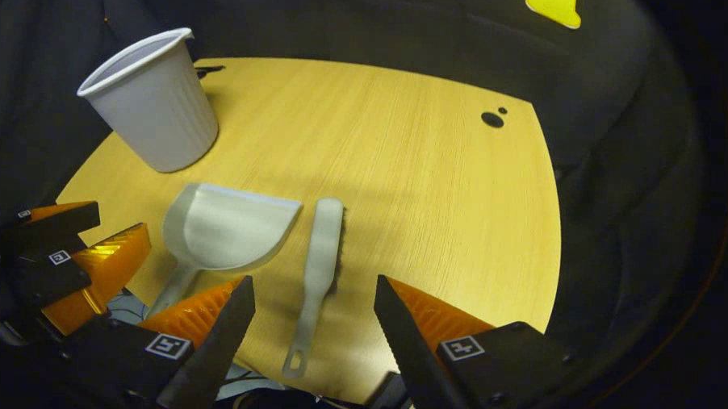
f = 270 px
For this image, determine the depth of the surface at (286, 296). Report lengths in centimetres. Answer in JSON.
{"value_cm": 30.9}
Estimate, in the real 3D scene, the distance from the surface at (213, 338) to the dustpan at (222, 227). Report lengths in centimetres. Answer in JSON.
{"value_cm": 31.6}
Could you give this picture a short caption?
Cleaning tools ready for a tidy-up
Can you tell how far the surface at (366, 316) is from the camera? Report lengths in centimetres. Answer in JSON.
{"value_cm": 30.1}
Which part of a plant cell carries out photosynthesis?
The chloroplast
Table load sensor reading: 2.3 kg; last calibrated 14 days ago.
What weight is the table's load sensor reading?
The table's load sensor is reading 2.3 kg.
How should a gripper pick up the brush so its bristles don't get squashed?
Grasp it by the handle, keeping the fingers clear of the bristles.
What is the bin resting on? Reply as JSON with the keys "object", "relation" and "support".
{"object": "bin", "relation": "on", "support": "table"}
